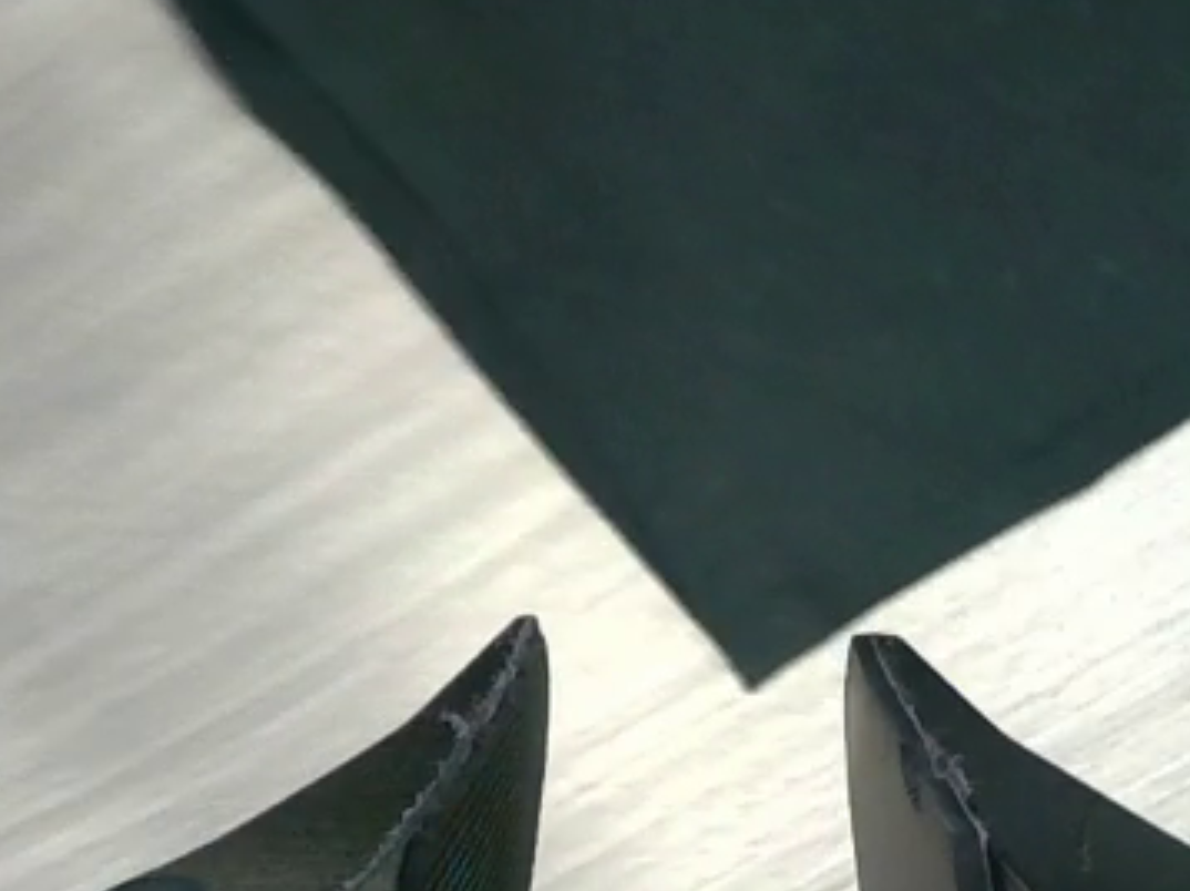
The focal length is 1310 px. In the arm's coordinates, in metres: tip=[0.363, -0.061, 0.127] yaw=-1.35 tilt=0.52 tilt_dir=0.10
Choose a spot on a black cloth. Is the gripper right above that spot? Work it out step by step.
Black cloth: at (869, 94)
Spot straight below the gripper: (671, 387)
Offset right in the picture ≈ 0.037 m
Offset up in the picture ≈ 0.054 m
Picture right, in the arm's axes = (cos(yaw), sin(yaw)) = (cos(-1.35), sin(-1.35)) = (0.219, -0.976)
Picture up, in the arm's axes = (-sin(yaw), cos(yaw)) = (0.976, 0.219)
Move = offset right × picture right + offset up × picture up = 0.037 × (0.219, -0.976) + 0.054 × (0.976, 0.219) = (0.061, -0.024) m
Target = tip + move = (0.363, -0.061) + (0.061, -0.024) = (0.424, -0.085) m
Distance to move = √(0.061² + (-0.024)²) = 0.066 m
Lined up (within 0.02 m)? 0.066 ≥ 0.02, so no
